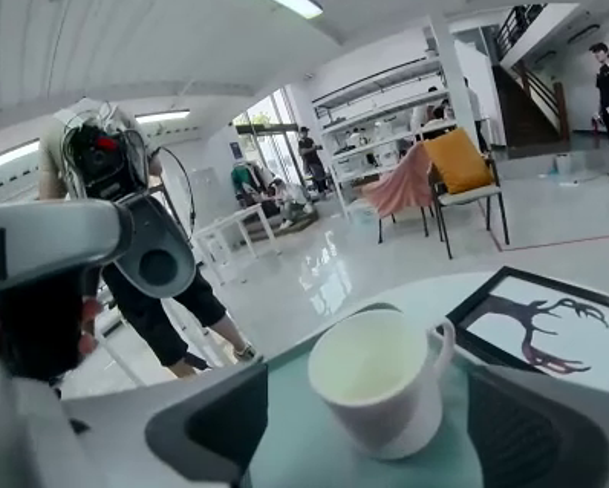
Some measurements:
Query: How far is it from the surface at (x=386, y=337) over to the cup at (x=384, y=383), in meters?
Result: About 0.04 meters apart.
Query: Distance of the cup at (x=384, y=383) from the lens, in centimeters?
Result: Estimated at 11 centimeters.
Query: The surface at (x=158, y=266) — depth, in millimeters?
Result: Its depth is about 941 millimeters.
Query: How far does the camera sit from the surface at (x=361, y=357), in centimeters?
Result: The camera is 13 centimeters from the surface at (x=361, y=357).
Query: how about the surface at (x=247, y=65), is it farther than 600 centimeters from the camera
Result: No.
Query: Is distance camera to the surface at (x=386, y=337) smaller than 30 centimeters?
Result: Yes.
